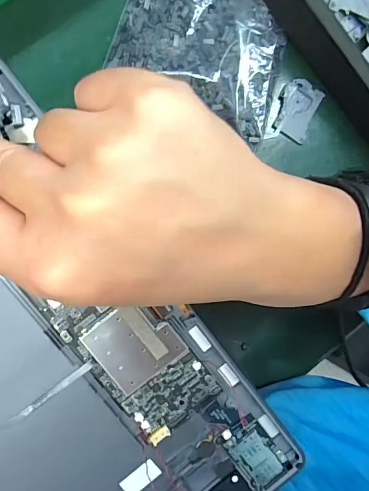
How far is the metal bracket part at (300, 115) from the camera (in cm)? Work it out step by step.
Edge pixels: (307, 80), (282, 135)
True size ≈ 5.2 cm
Apparent size = √((307 - 282)² + (135 - 80)²) = 60 px
Focal length ≈ 390 px
Distance from the camera = focal length × true size / apparent size = 390 × 5.2 / 60 = 33.8 cm
